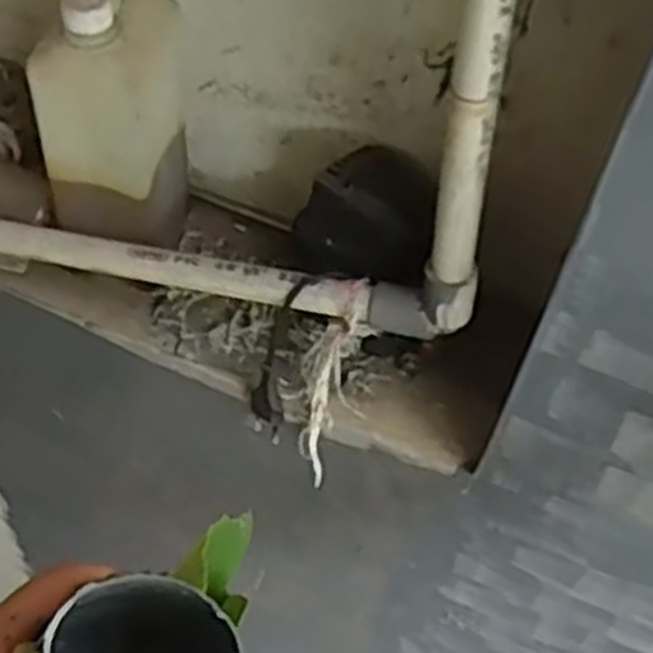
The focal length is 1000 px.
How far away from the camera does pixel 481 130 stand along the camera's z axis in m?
0.486

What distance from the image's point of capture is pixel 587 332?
51.1cm

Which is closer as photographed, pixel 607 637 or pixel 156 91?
pixel 156 91

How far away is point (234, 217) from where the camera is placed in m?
0.747

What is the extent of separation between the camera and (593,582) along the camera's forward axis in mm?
660

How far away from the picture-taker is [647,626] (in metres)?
0.675

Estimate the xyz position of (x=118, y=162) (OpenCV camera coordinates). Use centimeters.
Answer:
(-12.5, -9.8, 60.1)

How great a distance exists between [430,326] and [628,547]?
0.187 metres

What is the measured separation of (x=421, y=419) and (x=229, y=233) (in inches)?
8.18

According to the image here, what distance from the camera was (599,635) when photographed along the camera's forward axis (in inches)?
27.60

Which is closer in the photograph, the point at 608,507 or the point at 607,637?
the point at 608,507

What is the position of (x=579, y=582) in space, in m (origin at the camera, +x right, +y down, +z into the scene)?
(0.168, 0.171, 0.668)

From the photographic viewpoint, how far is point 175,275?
2.075ft

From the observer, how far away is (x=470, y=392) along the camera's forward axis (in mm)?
667

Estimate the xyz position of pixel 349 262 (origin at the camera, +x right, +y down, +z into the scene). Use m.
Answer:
(0.014, -0.039, 0.635)

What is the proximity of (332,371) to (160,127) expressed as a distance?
0.617 feet

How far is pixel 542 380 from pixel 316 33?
0.849ft

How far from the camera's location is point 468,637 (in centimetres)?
78.7

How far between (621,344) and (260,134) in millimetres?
311

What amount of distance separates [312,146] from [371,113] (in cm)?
4.9
